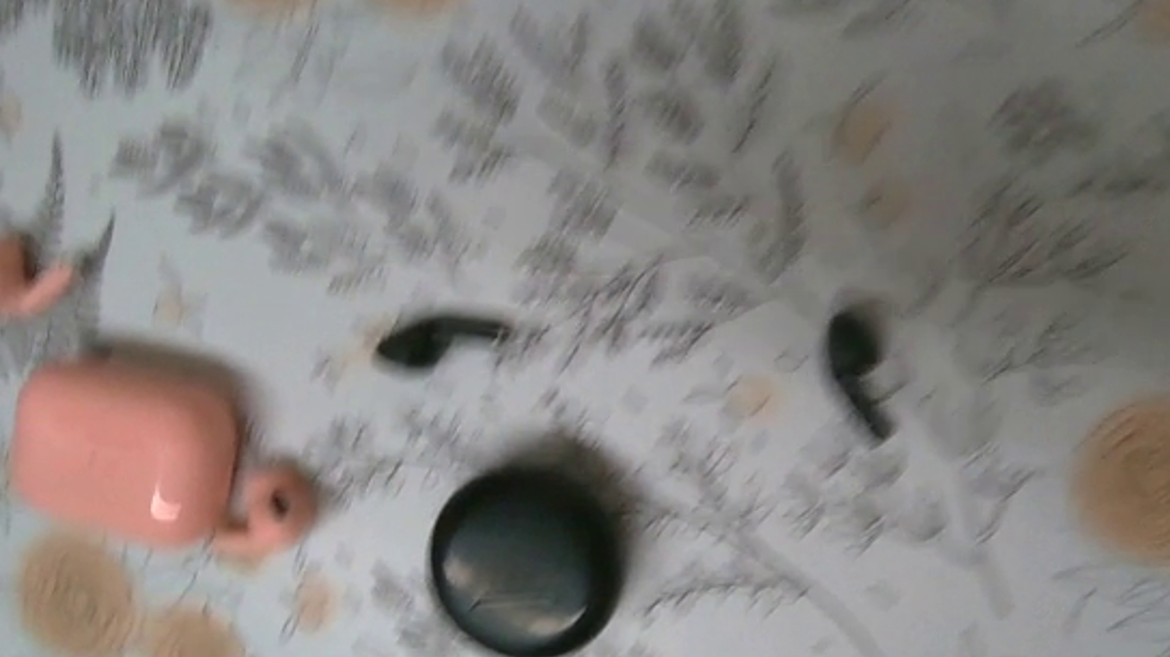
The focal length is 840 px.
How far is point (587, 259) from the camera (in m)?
0.21
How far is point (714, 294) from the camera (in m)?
0.21
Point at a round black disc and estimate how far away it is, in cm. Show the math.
Pixel: (522, 541)
Opposite edges: (432, 563), (619, 563)
Span in pixels = 619 − 432 = 187 px
Actual span ≈ 4.6 cm
Depth = focal length × actual span / span in pixels = 840 × 4.6 / 187 = 20.7 cm
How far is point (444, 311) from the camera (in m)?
0.22
